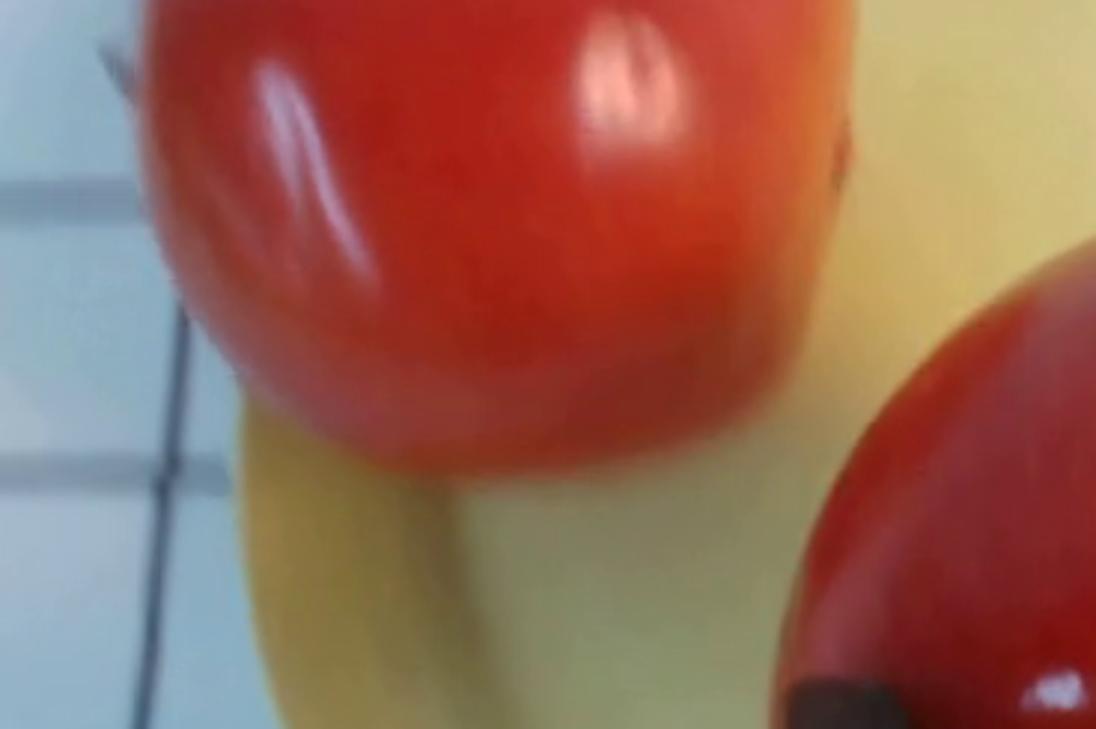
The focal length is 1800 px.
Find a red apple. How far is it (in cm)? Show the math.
Location: (501, 13)
Endpoints: (144, 66), (843, 116)
Span in the image = √((843 − 144)² + (116 − 66)²) = 701 px
Actual span ≈ 7.2 cm
Depth = focal length × actual span / span in the image = 1800 × 7.2 / 701 = 18.5 cm
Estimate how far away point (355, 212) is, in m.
0.176
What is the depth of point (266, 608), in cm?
22.8
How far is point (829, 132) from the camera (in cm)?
19.4
